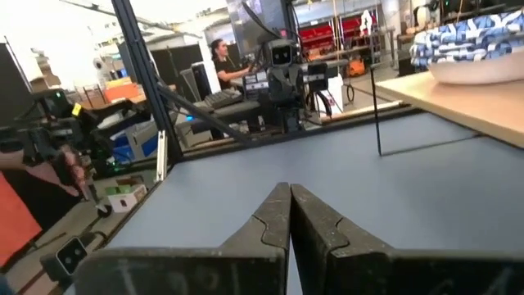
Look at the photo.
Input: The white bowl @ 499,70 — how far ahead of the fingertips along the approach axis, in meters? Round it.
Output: 0.23 m
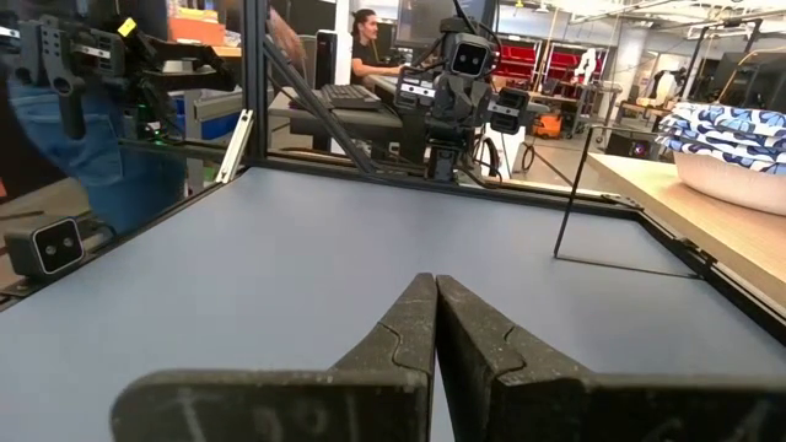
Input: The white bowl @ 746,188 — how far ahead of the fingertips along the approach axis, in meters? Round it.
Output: 0.22 m
